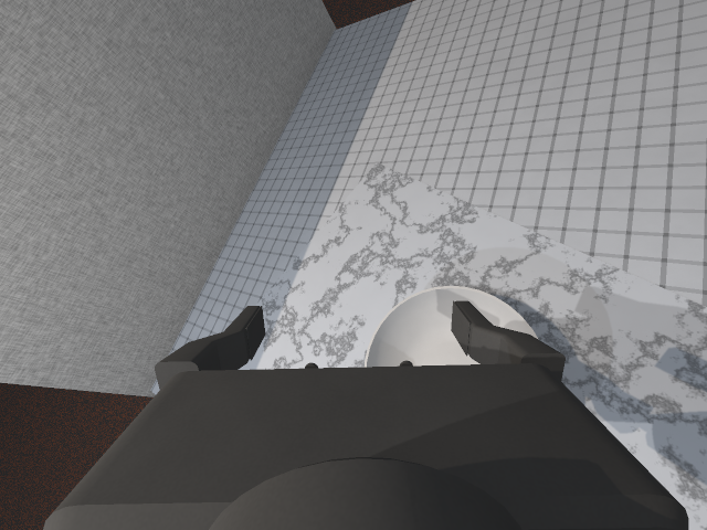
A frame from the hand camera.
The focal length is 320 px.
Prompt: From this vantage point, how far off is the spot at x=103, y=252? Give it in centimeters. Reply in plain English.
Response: About 49.8 cm.

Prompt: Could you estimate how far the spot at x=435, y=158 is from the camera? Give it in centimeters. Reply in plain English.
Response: Close to 49.4 cm.

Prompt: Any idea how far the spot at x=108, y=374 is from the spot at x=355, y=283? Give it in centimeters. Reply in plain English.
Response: Looks like 44.3 cm.

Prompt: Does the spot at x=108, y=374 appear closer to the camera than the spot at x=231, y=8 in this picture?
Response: yep

